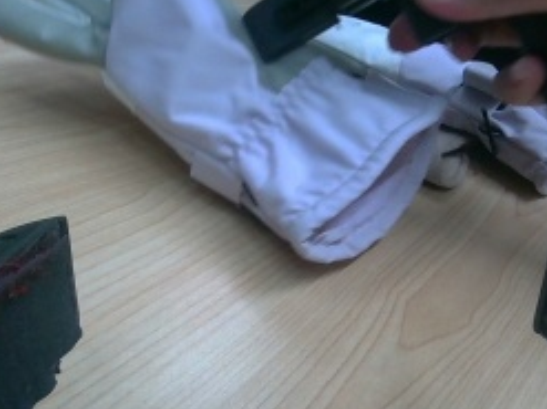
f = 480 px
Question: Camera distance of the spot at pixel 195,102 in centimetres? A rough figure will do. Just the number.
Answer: 21

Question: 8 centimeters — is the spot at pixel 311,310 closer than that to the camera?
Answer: No.

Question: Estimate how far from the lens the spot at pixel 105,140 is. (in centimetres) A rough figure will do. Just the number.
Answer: 26

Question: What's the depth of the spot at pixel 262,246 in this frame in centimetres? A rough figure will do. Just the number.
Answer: 20

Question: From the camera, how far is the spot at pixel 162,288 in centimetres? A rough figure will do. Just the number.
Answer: 17

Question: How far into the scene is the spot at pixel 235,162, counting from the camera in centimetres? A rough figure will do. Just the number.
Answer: 20

